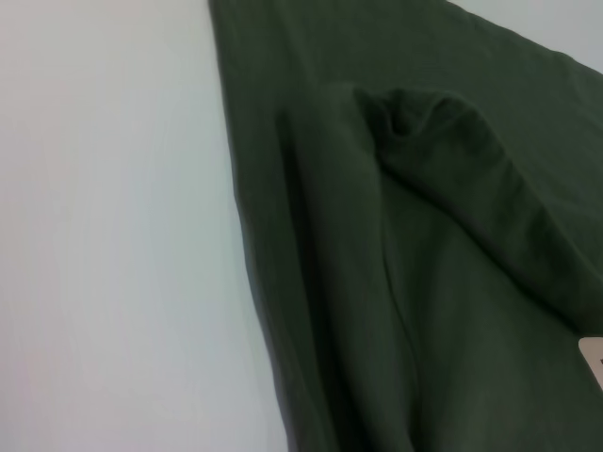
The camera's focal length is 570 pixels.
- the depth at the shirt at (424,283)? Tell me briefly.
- Looking through the camera, the shirt at (424,283) is about 26.8 cm away.
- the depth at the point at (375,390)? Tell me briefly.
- Looking through the camera, the point at (375,390) is about 21.4 cm away.
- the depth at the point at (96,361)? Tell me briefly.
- Looking through the camera, the point at (96,361) is about 17.5 cm away.
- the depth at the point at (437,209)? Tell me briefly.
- Looking through the camera, the point at (437,209) is about 30.2 cm away.
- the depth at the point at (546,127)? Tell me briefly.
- Looking through the camera, the point at (546,127) is about 43.5 cm away.
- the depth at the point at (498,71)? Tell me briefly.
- Looking through the camera, the point at (498,71) is about 44.9 cm away.
